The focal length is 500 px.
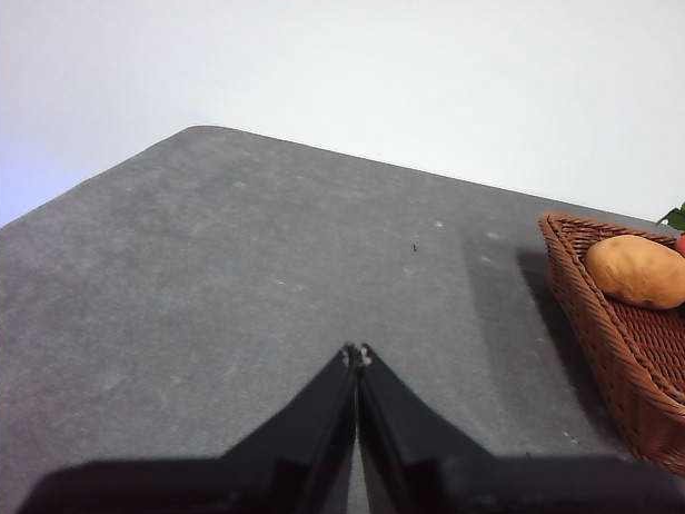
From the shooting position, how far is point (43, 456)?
0.787 feet

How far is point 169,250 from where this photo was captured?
0.420 metres

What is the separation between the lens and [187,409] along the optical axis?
278 millimetres

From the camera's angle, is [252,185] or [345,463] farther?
[252,185]

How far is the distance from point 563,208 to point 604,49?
0.216 m

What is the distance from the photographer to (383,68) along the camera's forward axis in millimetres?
698

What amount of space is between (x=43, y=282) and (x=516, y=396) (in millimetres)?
331

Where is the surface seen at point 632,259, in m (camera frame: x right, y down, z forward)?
(0.255, 0.002, 0.440)

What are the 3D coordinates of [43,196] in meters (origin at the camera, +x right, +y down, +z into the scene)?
(-0.474, -0.096, 0.821)

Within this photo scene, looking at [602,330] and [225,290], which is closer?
[602,330]

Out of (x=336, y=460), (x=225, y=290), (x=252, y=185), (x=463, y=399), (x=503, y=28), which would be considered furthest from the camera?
(x=503, y=28)

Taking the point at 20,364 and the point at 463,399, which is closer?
the point at 20,364

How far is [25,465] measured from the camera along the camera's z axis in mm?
234

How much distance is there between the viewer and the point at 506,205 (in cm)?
68.8

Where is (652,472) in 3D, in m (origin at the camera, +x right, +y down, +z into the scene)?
(0.034, 0.024, 0.054)

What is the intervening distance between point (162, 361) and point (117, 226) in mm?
179

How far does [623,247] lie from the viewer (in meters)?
0.450

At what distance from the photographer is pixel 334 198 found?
1.941ft

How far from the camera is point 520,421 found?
31.9 centimetres

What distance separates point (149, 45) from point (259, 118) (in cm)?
17.6

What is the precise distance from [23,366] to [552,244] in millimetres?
400

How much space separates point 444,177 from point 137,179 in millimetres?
422

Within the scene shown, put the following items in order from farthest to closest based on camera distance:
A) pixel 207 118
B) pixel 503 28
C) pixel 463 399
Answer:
pixel 207 118 > pixel 503 28 > pixel 463 399
